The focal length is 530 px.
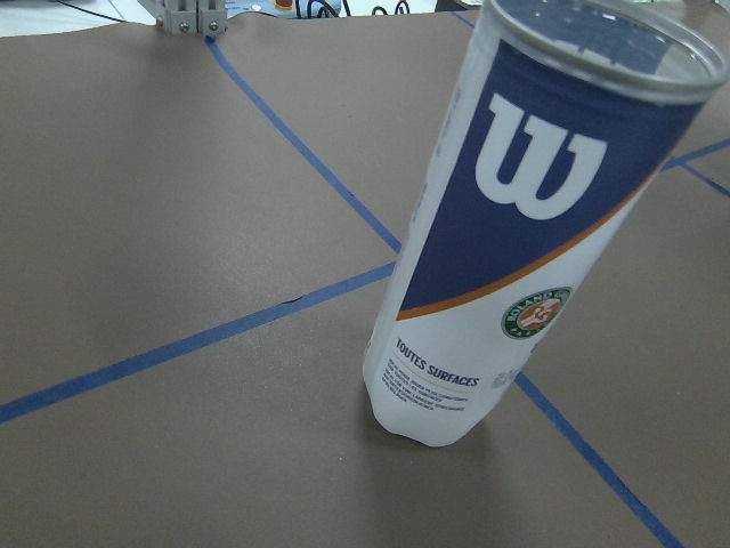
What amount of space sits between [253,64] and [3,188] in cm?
28.1

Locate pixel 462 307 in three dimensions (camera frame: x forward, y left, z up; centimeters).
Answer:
(20.4, -3.8, -1.2)

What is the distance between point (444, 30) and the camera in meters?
0.731

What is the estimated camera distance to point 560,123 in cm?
14.8

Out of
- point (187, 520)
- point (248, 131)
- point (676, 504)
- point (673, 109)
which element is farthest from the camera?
point (248, 131)

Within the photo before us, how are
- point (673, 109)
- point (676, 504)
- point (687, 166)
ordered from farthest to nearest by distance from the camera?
1. point (687, 166)
2. point (676, 504)
3. point (673, 109)

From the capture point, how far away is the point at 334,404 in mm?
292

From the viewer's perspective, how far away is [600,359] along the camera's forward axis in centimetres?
35.6

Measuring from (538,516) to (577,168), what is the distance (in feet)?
0.637

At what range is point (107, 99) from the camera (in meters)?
0.453

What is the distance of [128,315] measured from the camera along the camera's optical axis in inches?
12.02

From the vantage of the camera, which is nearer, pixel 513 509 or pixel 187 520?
pixel 187 520

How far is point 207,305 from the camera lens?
1.056 feet

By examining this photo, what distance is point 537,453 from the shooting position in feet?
0.971

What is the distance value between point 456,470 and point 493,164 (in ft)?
0.586

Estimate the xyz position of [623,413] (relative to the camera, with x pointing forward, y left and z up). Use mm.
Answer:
(327, -160, -85)

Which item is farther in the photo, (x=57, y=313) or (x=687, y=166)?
(x=687, y=166)

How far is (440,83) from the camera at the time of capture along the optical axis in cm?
60.8

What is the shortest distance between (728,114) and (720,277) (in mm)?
408

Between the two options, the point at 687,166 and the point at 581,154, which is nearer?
the point at 581,154

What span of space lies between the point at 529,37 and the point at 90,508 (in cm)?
25.0

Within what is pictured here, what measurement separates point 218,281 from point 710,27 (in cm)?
114.8

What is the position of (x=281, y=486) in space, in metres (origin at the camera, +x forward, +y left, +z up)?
(0.255, 0.040, -0.101)
